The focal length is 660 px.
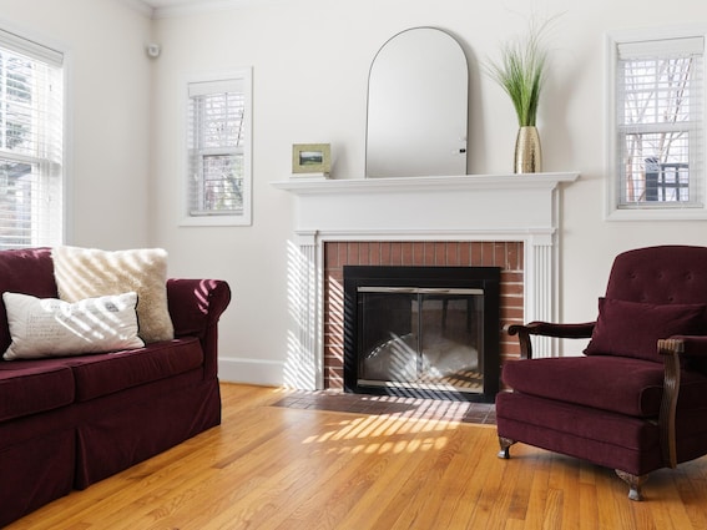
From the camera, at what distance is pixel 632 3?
3.87m

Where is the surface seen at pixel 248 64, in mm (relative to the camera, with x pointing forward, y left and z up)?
(4702, 753, 1442)

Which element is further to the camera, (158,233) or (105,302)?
(158,233)

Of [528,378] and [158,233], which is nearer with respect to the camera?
[528,378]

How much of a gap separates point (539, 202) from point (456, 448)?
5.40 feet

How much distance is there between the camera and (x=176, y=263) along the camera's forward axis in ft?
16.0

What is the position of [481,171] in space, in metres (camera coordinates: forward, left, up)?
(4.16, -0.81, 0.59)

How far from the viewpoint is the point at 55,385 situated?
2.41 m

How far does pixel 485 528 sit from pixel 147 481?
135 cm

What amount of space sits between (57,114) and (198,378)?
200 cm

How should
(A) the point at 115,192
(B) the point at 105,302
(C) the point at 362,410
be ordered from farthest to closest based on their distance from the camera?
(A) the point at 115,192 > (C) the point at 362,410 > (B) the point at 105,302

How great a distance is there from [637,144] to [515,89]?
2.62ft

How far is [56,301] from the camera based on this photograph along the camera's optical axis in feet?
9.58

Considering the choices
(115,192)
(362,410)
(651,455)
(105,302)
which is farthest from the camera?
(115,192)

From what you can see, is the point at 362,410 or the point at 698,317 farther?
the point at 362,410

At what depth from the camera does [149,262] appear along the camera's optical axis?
3.35 metres

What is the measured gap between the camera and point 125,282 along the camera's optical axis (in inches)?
128

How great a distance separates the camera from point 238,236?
4.71 m

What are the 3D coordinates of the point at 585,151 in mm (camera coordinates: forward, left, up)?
(3965, -1399, 685)

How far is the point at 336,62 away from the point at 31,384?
300 cm

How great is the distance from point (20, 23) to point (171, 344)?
2.15 metres

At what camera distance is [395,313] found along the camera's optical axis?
4.35 meters

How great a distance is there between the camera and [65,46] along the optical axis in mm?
4117
